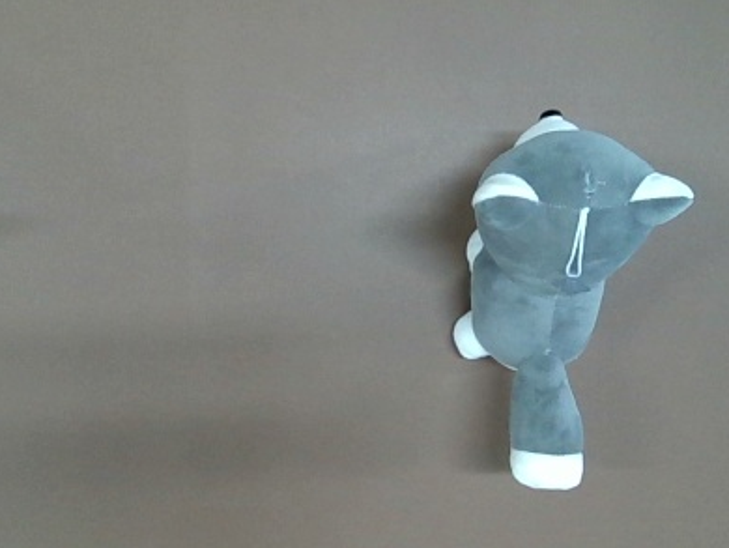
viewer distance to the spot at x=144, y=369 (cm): 61.4
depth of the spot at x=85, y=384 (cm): 61.3
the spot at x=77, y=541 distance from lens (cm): 62.1
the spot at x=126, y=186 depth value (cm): 60.5
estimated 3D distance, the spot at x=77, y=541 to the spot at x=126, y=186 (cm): 31.5
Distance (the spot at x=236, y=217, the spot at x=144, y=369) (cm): 15.2
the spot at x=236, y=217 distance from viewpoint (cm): 60.9
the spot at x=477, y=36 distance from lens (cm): 60.7
